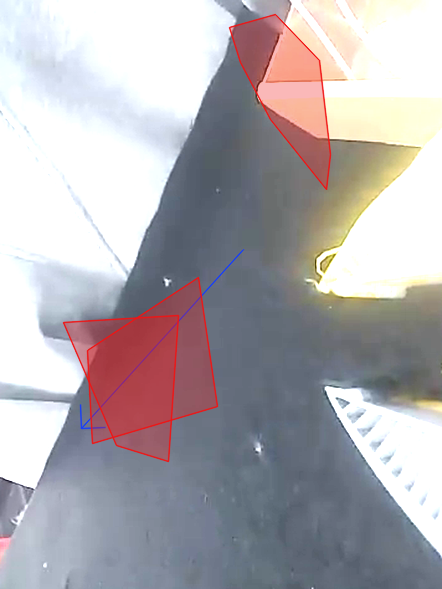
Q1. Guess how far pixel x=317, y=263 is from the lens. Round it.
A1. Approx. 32 cm

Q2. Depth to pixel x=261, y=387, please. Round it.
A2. Approx. 33 cm

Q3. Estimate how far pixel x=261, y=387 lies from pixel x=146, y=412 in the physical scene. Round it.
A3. Approx. 13 cm

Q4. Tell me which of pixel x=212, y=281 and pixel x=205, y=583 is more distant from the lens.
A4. Pixel x=212, y=281

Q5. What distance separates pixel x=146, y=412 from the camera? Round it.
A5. Approx. 42 cm

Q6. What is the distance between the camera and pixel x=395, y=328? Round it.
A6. Approx. 26 cm

